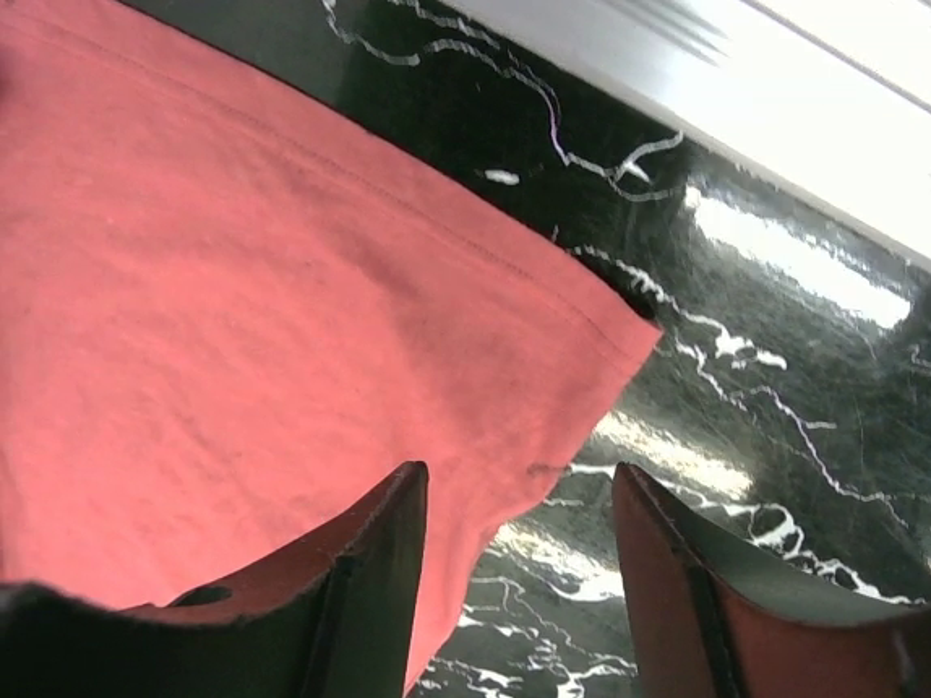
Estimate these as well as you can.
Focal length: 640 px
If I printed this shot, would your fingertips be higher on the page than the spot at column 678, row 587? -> Yes
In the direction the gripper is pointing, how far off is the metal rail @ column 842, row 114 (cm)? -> 9.9 centimetres
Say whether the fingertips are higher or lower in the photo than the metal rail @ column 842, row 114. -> Lower
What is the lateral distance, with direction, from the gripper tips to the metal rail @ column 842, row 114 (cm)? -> Right by 9.4 centimetres
